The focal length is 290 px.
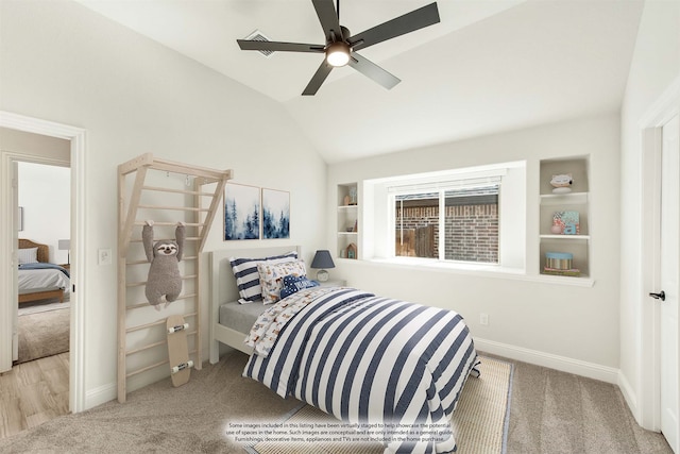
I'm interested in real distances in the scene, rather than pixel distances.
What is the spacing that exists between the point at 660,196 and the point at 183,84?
381cm

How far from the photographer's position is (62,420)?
198 centimetres

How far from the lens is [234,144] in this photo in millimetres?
3123

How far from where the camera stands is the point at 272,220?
3.56 meters

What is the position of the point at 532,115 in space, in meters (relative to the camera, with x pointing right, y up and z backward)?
(1.83, 1.06, -2.76)

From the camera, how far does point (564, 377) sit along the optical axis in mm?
2576

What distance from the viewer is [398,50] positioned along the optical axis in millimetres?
2562

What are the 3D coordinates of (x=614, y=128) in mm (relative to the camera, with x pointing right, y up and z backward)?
(2376, 855, -2510)

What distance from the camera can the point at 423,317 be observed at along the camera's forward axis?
6.97ft

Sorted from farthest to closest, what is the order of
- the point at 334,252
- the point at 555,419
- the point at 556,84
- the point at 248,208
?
the point at 334,252, the point at 248,208, the point at 556,84, the point at 555,419

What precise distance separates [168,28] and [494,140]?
10.5 ft

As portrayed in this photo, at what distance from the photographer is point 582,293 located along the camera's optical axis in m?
2.63

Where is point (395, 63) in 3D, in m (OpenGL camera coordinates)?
(0.52, 1.52, -2.69)

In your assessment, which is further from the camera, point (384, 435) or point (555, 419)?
point (555, 419)

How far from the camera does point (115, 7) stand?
2.12 m

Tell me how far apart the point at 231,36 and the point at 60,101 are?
1314 mm

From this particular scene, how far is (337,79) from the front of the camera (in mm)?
3055

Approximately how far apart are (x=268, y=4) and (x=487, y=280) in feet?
10.4

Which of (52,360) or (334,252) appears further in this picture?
(334,252)

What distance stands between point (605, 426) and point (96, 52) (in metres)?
4.47

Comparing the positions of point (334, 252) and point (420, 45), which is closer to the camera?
point (420, 45)

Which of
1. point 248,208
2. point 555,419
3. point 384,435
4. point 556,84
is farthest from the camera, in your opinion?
point 248,208

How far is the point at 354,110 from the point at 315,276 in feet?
7.46
